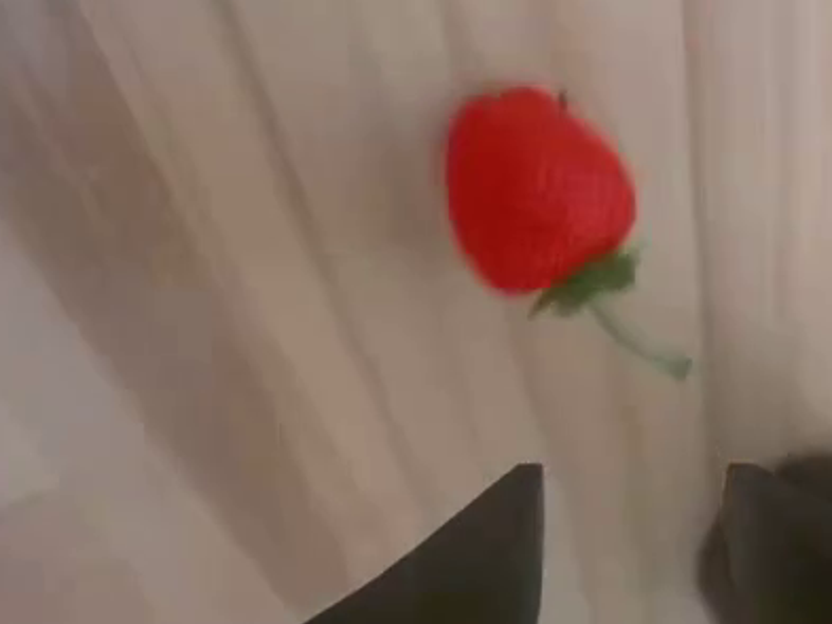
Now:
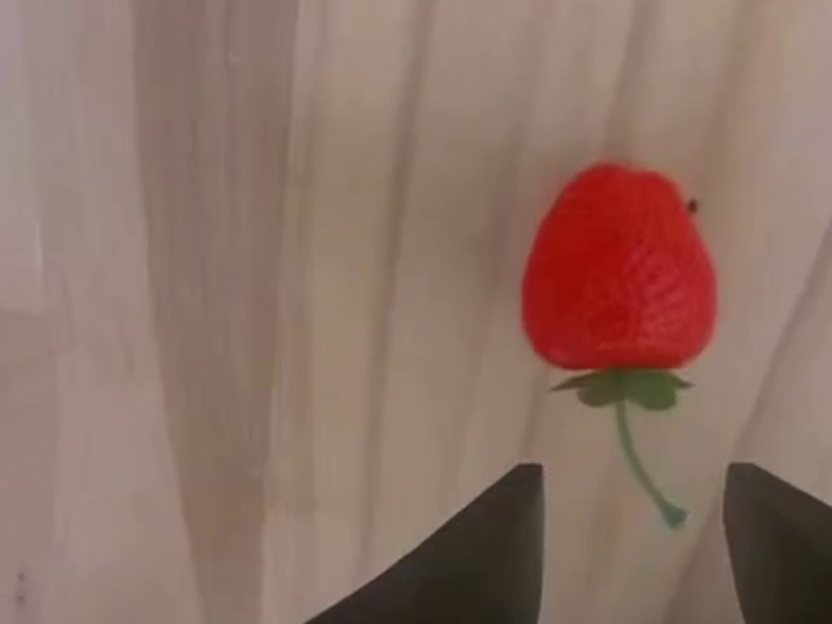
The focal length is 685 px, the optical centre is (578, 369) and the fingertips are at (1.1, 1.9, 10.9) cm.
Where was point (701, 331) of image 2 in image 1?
[626, 206]
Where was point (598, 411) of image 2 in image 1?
[573, 315]
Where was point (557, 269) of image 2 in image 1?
[480, 210]
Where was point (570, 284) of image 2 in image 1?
[498, 219]
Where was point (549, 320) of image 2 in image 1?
[495, 259]
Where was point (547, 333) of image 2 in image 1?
[499, 271]
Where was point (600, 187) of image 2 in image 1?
[479, 120]
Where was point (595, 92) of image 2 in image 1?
[428, 33]
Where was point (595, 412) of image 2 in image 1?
[571, 317]
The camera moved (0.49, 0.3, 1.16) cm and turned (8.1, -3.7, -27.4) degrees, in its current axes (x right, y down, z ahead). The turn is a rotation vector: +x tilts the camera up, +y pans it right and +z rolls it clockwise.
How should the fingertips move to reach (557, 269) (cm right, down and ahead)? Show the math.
Match in image 1: (480, 210)
Lens distortion: small
Without the rotation = (480, 210) rotated by (-8.1, 3.7, 27.4) degrees = (584, 290)
Parallax in x = 584 - 557 = 27 px
Pixels from centre = 584 - 578 = 6 px
Depth = (focal length × move right - pixels from centre × move ahead) / parallax = (685 × 0.49 - 6 × 1.16) / 27 = (335.65 - 6.96) / 27 = 328.69 / 27 = 12.2 cm
Right of the camera = (x - centre x) × depth / focal length = (557 - 578) × 12.2 / 685 = -0.4 cm
Down from the camera = (y - centre y) × depth / focal length = (269 - 369) × 12.2 / 685 = -1.8 cm
From the fingertips = (right, down, depth) - fingertips = (-0.4, -1.8, 12.2) - (1.1, 1.9, 10.9) = (-1.5, -3.7, 1.3) cm
If I closed now, would that point be between the fingertips? no
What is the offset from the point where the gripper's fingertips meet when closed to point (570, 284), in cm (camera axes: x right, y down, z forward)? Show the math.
Match in image 1: (498, 219)
Lens distortion: small
Without the rotation = (498, 219) rotated by (-8.1, 3.7, 27.4) degrees = (596, 306)
Parallax in x = 596 - 570 = 26 px
Pixels from centre = 596 - 578 = 18 px
Depth = (focal length × move right - pixels from centre × move ahead) / parallax = (685 × 0.49 - 18 × 1.16) / 26 = (335.65 - 20.88) / 26 = 314.77 / 26 = 12.1 cm
Right of the camera = (x - centre x) × depth / focal length = (570 - 578) × 12.1 / 685 = -0.1 cm
Down from the camera = (y - centre y) × depth / focal length = (284 - 369) × 12.1 / 685 = -1.5 cm
From the fingertips = (right, down, depth) - fingertips = (-0.1, -1.5, 12.1) - (1.1, 1.9, 10.9) = (-1.2, -3.4, 1.2) cm
If I closed now, would that point be between the fingertips? no
